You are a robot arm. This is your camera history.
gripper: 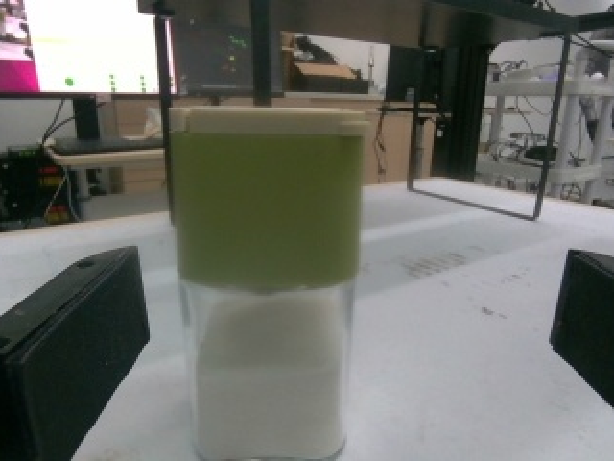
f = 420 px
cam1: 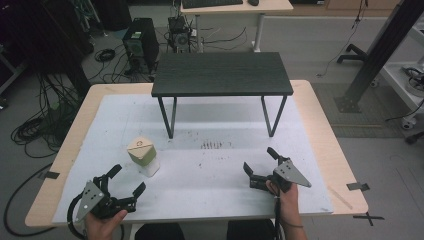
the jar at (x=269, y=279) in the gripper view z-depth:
13 centimetres
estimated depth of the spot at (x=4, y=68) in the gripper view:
123 centimetres
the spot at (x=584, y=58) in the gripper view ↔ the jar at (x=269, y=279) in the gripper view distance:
182 centimetres
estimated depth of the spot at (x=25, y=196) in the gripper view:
233 centimetres
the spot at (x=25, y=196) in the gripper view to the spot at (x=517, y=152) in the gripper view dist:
257 centimetres
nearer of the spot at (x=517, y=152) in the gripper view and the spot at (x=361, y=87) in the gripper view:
The spot at (x=517, y=152) in the gripper view
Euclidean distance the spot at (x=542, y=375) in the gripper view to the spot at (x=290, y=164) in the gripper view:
18 centimetres
